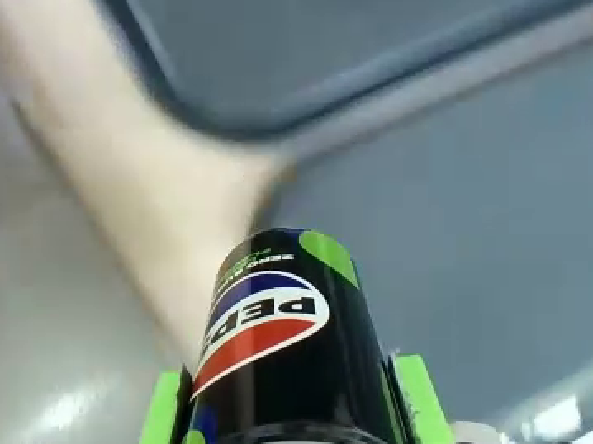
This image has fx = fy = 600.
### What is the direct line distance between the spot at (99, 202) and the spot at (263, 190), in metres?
About 0.086 m.

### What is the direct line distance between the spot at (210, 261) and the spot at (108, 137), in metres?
About 0.090 m.

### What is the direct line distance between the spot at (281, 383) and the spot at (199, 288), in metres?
About 0.217 m.

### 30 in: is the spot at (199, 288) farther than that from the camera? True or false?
False.

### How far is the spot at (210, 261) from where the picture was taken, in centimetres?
About 32.8 cm.

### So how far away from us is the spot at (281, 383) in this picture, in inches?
About 4.8 in.

